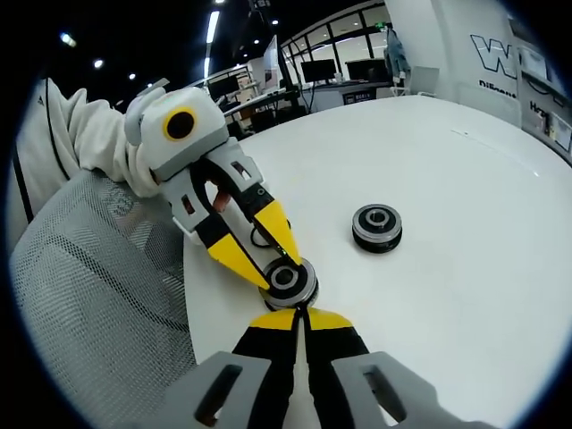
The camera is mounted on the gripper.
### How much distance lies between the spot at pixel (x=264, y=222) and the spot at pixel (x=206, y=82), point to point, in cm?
I'd say 599.1 cm.

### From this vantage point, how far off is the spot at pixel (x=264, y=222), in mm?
Its depth is about 129 mm.

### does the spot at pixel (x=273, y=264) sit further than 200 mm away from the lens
No.

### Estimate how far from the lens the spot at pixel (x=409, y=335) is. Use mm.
Close to 86 mm.

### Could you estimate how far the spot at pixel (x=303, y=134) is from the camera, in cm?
The spot at pixel (x=303, y=134) sits about 42.1 cm away.

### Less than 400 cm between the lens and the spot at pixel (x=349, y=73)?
Yes.

